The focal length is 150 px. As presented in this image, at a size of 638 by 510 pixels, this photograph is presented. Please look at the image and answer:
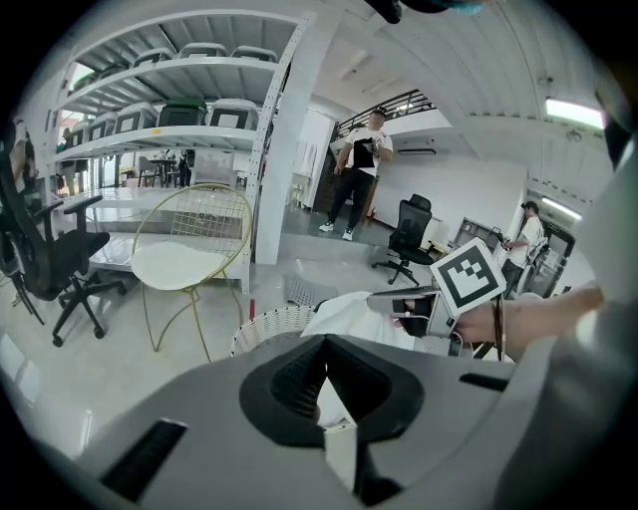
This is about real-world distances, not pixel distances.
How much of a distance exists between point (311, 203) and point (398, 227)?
206.0 centimetres

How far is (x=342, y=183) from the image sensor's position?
5.533 feet

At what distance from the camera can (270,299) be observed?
106.3 centimetres

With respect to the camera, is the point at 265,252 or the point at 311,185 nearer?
the point at 265,252

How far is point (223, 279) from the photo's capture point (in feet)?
3.573

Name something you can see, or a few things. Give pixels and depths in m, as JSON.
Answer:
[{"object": "basket", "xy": [264, 324], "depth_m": 0.459}]

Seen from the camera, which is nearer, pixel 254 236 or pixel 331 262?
pixel 254 236

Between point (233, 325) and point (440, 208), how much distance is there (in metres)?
4.302

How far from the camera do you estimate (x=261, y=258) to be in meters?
1.423

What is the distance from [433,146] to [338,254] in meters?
3.984

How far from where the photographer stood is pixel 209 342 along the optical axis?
63.9cm

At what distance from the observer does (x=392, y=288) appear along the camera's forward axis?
5.528 ft

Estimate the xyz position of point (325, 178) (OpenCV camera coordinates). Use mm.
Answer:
(58, -1818, 3145)

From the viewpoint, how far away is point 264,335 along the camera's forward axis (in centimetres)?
47.7

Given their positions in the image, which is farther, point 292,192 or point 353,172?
point 292,192

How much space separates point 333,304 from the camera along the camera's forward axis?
0.253 meters

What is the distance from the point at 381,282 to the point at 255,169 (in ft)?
5.491

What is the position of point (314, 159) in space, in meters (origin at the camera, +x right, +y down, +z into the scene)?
(-0.197, -2.346, 3.159)
